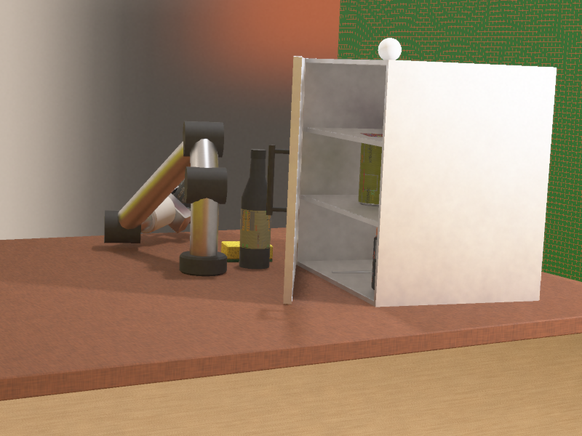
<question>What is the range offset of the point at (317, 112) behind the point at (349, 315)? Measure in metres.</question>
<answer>0.40</answer>
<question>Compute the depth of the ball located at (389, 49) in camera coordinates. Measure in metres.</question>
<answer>2.01</answer>
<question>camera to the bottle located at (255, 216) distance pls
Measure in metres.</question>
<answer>2.12</answer>
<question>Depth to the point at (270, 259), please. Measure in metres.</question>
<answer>2.22</answer>
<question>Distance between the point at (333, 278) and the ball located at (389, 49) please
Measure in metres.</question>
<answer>0.43</answer>
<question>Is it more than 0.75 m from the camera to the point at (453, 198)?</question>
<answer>yes</answer>
